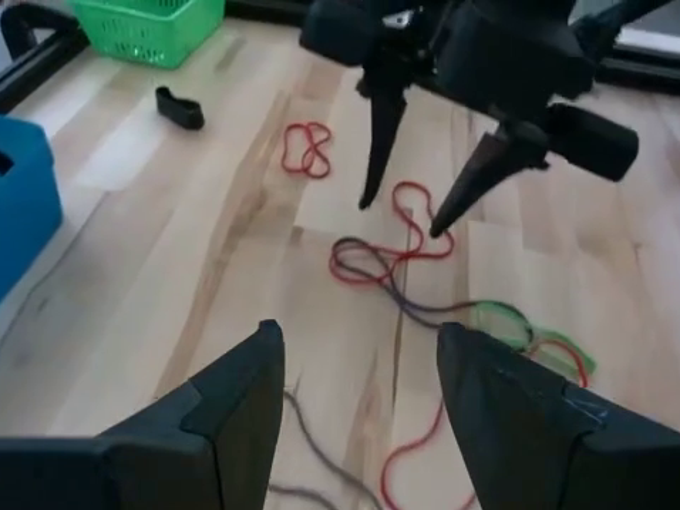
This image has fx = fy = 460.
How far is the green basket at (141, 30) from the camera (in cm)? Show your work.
True size ≈ 12.2 cm
Opposite edges: (87, 34), (209, 34)
Apparent size = 209 - 87 = 122 px
Depth = focal length * true size / apparent size = 460 * 12.2 / 122 = 46.0 cm
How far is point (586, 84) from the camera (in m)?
0.182
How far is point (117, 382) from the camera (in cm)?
25.3
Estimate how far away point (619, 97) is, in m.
0.511
